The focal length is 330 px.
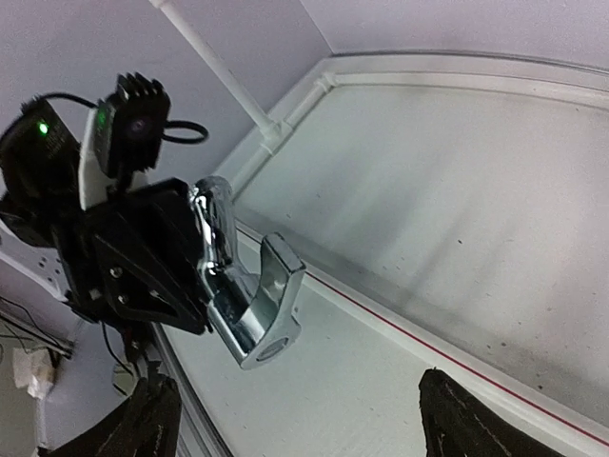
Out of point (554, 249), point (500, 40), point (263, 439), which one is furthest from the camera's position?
point (500, 40)

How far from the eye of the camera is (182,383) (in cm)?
41.5

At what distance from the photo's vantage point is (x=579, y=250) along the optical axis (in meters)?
0.23

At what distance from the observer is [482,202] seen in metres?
0.33

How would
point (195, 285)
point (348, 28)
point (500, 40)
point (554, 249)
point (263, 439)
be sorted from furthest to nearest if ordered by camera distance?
point (348, 28), point (500, 40), point (263, 439), point (554, 249), point (195, 285)

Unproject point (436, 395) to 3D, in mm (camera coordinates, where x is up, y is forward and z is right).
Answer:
(-49, 82, 40)

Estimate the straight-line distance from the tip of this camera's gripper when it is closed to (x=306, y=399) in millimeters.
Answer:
257

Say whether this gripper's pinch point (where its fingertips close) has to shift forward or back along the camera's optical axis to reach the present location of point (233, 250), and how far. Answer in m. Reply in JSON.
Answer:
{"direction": "forward", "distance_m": 0.039}

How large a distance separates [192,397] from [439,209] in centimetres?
39.8

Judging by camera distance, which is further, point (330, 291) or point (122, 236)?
point (330, 291)

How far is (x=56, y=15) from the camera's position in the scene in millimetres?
422

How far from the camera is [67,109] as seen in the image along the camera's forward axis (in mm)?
511

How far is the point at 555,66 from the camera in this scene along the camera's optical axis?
1.186 feet

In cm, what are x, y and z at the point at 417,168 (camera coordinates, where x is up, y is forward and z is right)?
(8.1, 41.0, 15.8)

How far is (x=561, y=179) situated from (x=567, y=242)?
0.264 feet

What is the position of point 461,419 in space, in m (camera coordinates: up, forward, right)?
(-0.048, 0.066, 0.041)

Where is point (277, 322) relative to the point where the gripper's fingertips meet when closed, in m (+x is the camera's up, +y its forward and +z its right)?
(0.018, 0.019, -0.009)

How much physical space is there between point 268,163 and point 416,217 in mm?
337

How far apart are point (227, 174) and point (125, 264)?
54.9 cm

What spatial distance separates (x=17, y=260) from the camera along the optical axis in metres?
0.37

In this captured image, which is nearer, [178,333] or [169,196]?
[169,196]

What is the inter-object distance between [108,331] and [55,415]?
305 mm

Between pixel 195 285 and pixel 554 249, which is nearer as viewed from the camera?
pixel 195 285

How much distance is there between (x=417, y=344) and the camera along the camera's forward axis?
269mm

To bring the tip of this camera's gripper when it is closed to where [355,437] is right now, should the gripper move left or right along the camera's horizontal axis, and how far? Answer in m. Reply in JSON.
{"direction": "right", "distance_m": 0.052}

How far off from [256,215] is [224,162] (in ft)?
0.84

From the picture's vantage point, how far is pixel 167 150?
67.2 centimetres
